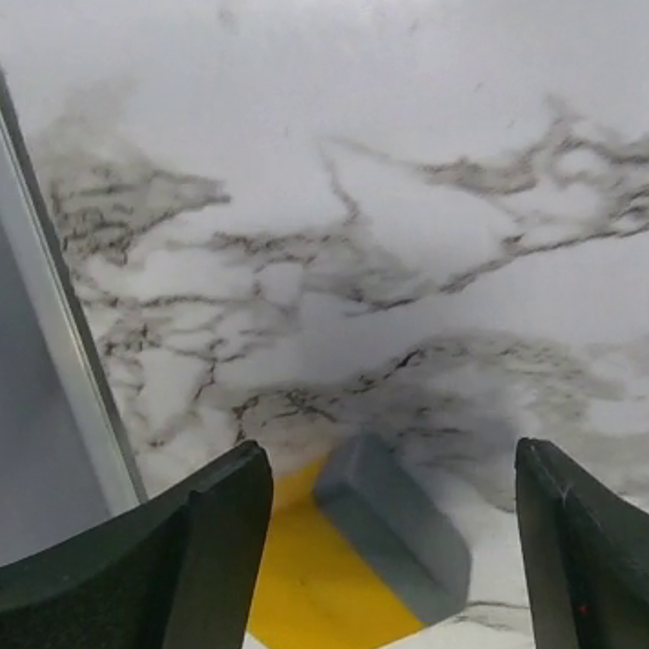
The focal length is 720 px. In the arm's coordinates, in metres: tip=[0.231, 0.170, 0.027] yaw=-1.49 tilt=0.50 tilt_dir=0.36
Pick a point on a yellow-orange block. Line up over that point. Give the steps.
Yellow-orange block: pixel (314, 587)
Going straight down, the gripper lands at: (402, 427)
Offset right in the image: about -0.016 m
Offset up in the image: about -0.030 m
Image right, in the arm's axes = (cos(yaw), sin(yaw)) = (cos(-1.49), sin(-1.49)) = (0.081, -0.997)
Image up, in the arm's axes = (-sin(yaw), cos(yaw)) = (0.997, 0.081)
Move = offset right * image right + offset up * image up = -0.016 * (0.081, -0.997) + (-0.030) * (0.997, 0.081) = (-0.031, 0.014) m
Target = tip + move = (0.231, 0.170) + (-0.031, 0.014) = (0.200, 0.184) m
Length of the move = sqrt((-0.031)^2 + 0.014^2) = 0.034 m
Lined up before the move (within 0.02 m)? 0.034 >= 0.02, so no
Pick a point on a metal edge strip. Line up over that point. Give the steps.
Metal edge strip: pixel (39, 270)
Going straight down, the gripper lands at: (402, 427)
Offset right in the image: about -0.090 m
Offset up in the image: about 0.030 m
Image right, in the arm's axes = (cos(yaw), sin(yaw)) = (cos(-1.49), sin(-1.49)) = (0.081, -0.997)
Image up, in the arm's axes = (-sin(yaw), cos(yaw)) = (0.997, 0.081)
Move = offset right * image right + offset up * image up = -0.090 * (0.081, -0.997) + 0.030 * (0.997, 0.081) = (0.023, 0.092) m
Target = tip + move = (0.231, 0.170) + (0.023, 0.092) = (0.254, 0.262) m
Length of the move = sqrt(0.023^2 + 0.092^2) = 0.095 m
Lined up before the move (within 0.02 m)? 0.095 >= 0.02, so no
